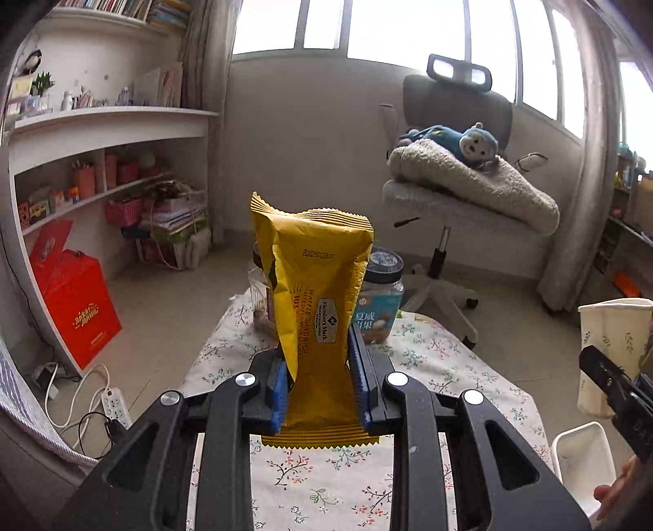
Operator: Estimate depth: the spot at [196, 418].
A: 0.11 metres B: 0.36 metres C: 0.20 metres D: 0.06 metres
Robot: D
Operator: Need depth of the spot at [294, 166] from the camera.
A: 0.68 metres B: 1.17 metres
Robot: B
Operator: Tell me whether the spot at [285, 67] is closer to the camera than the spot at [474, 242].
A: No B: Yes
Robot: B
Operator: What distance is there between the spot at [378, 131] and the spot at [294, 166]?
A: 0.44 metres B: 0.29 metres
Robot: A
